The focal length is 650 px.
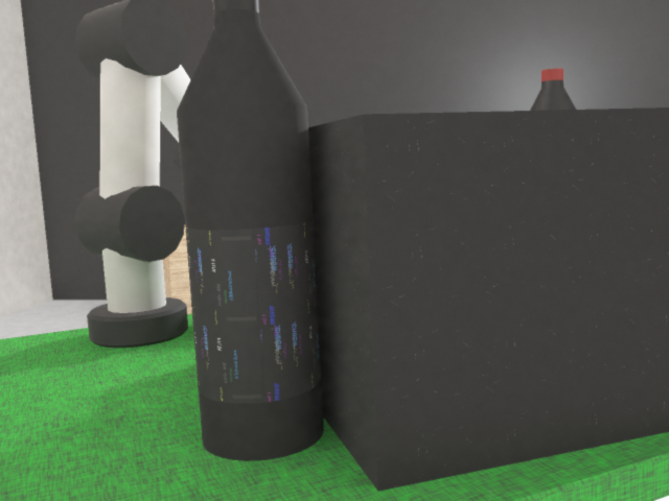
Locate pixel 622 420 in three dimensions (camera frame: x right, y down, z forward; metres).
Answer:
(0.193, 0.114, 0.433)

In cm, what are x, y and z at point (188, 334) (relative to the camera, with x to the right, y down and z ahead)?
(-17.1, 9.9, 77.3)

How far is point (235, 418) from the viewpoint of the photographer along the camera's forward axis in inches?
17.08

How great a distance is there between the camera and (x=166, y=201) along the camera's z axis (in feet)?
2.442

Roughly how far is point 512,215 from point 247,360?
19.2 centimetres

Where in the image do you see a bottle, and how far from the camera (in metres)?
[250,244], 0.416 metres

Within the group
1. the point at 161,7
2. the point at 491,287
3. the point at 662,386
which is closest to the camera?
the point at 491,287

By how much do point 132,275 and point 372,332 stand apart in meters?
0.441

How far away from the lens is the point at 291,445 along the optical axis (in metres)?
0.441

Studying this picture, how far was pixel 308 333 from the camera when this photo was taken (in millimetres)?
446

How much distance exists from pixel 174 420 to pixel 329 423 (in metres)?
0.125

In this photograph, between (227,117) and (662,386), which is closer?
(227,117)

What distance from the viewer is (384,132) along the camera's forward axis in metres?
0.362

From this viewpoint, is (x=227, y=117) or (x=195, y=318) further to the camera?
(x=195, y=318)

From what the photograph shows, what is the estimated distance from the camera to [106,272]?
752mm

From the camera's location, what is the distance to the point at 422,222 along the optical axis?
37.5 cm

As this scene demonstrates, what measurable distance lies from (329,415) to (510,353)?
0.151 metres

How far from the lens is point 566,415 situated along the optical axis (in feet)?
1.377
